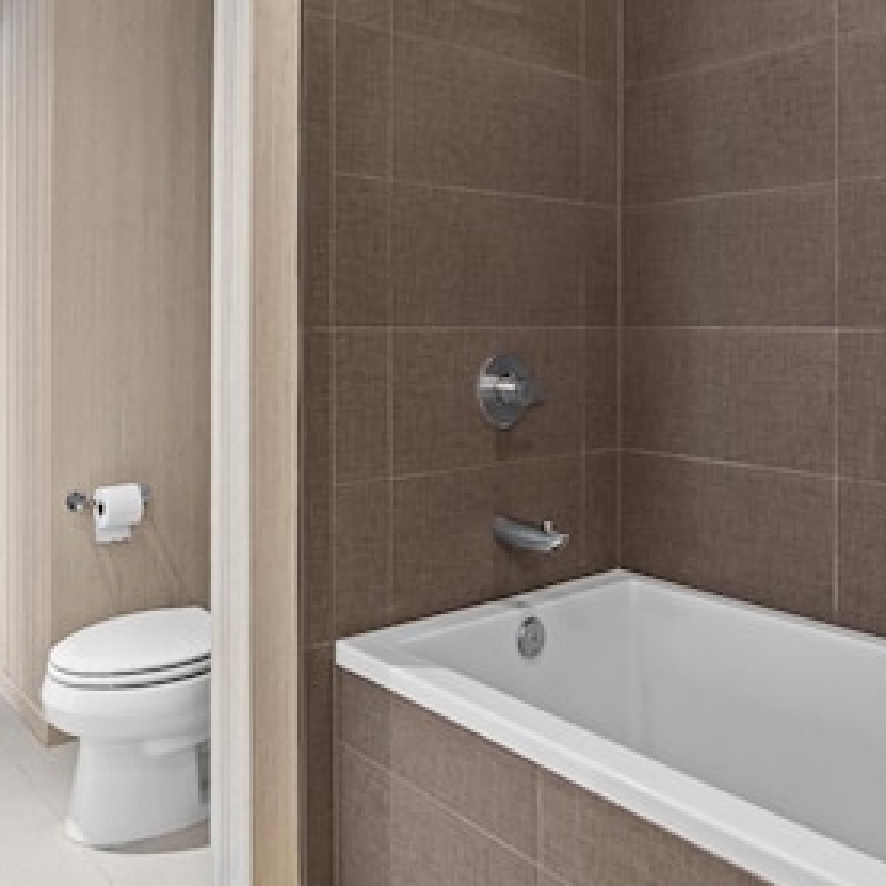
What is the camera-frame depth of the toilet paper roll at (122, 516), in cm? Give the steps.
Opposite edges: (119, 483), (118, 542)
Real span across the line of sight ≈ 15.8 cm
Span in pixels = √((119 - 118)² + (542 - 483)²) = 59 px
Focal length ≈ 1020 px
Depth = focal length · real span / span in pixels = 1020 · 15.8 / 59 = 273.2 cm
